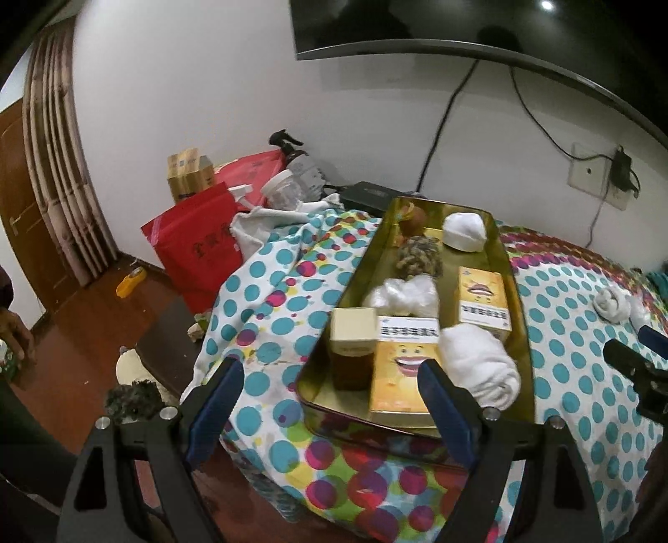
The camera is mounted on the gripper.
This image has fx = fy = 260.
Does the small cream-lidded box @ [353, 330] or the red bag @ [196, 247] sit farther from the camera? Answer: the red bag
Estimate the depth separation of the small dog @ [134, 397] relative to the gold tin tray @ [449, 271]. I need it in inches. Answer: about 2.3 in
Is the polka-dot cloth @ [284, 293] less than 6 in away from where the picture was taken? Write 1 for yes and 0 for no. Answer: 0
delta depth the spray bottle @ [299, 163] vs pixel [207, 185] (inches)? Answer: about 2.8 in
